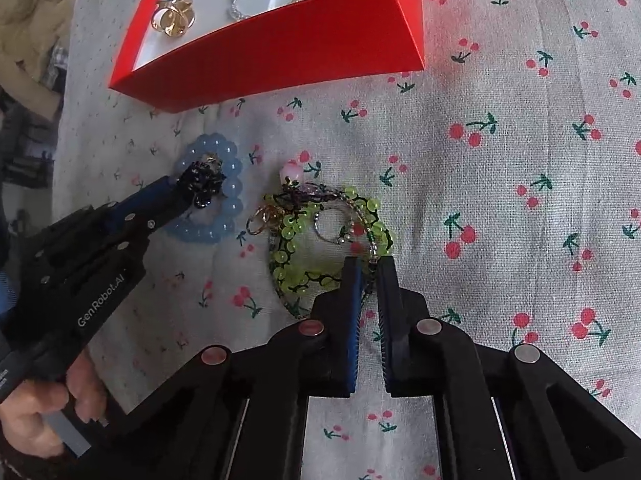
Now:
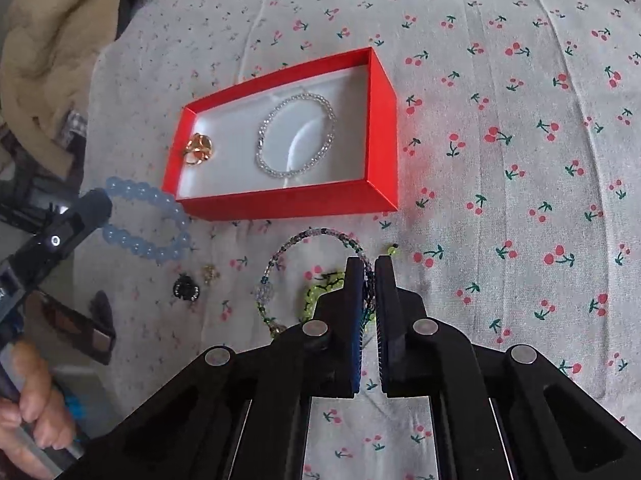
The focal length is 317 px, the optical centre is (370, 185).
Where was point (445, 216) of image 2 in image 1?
[496, 75]
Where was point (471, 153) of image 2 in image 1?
[524, 3]
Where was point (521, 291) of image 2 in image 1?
[607, 193]
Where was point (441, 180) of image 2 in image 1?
[487, 30]
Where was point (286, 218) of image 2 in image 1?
[263, 92]
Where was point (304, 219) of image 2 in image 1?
[288, 89]
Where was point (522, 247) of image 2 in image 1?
[607, 127]
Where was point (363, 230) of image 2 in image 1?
[372, 96]
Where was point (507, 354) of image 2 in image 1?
on the gripper
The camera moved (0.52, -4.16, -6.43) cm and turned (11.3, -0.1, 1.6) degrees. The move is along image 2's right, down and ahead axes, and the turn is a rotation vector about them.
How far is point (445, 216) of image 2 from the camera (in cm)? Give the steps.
Match in image 1: (496, 75)
Lens distortion: too large to triangulate
Depth by eye ≈ 18.7 cm
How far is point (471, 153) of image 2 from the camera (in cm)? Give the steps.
Match in image 1: (524, 3)
Lens distortion: too large to triangulate
Depth by eye ≈ 19.5 cm
